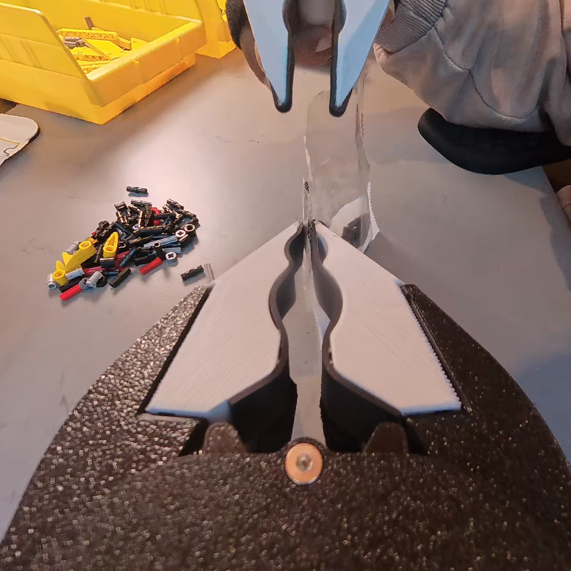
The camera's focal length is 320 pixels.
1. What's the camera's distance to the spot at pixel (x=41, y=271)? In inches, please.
The depth is 9.6 inches.
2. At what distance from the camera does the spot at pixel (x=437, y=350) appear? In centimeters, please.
Close to 7.5 centimeters.
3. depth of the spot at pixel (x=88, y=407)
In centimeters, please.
7.2 centimeters from the camera.
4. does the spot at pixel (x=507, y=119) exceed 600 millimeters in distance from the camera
Nope.
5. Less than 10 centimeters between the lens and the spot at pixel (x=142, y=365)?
Yep.
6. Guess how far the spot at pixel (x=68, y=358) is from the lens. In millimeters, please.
That's 207 millimeters.
